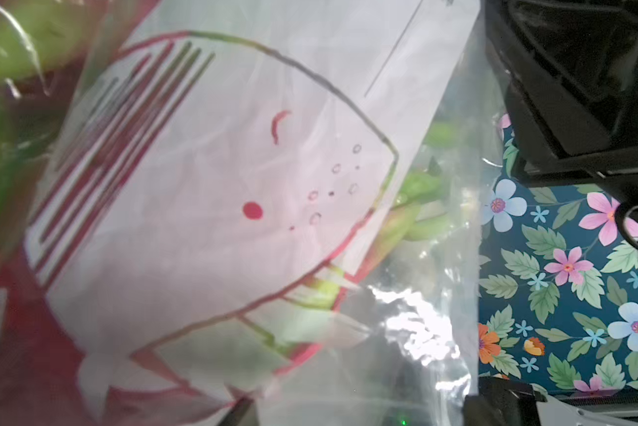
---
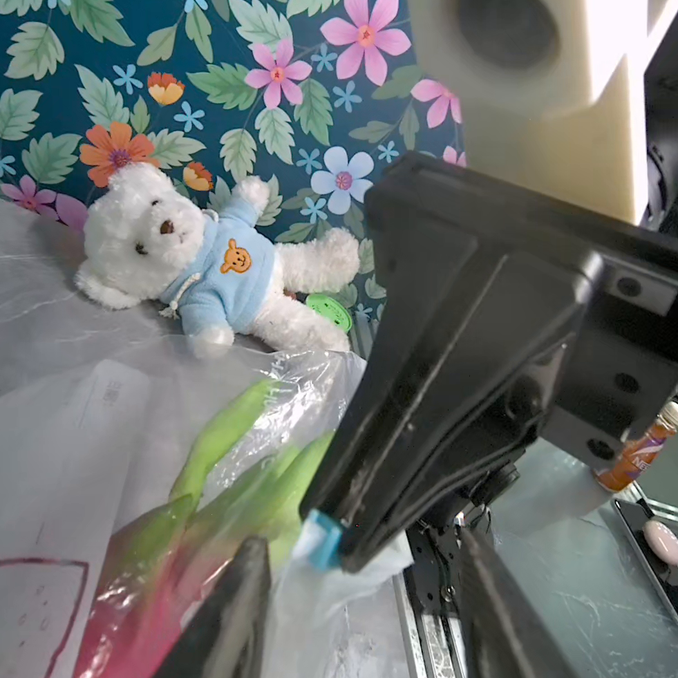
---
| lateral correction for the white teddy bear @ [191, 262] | left |
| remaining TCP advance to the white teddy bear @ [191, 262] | 15.3 in |
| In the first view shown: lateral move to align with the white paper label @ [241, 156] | left: 1.4 in |
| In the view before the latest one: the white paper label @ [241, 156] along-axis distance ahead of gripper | 1.3 in |
